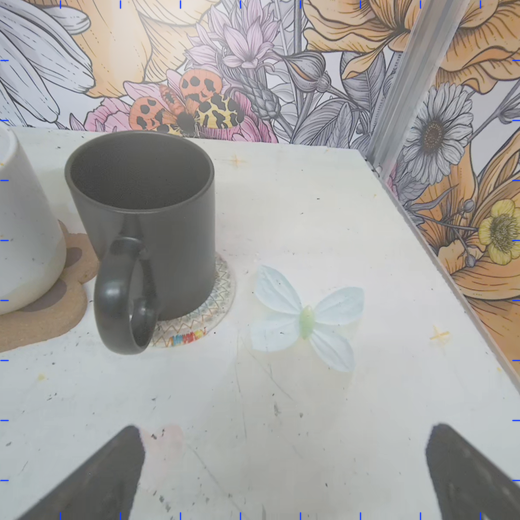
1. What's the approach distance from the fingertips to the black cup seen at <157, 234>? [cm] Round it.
~9 cm
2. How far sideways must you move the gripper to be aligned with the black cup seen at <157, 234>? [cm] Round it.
left: 7 cm
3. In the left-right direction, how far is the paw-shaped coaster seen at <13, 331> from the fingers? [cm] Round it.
left: 18 cm
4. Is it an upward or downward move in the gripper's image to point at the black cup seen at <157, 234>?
up
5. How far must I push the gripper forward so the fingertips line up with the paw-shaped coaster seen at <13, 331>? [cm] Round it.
~10 cm
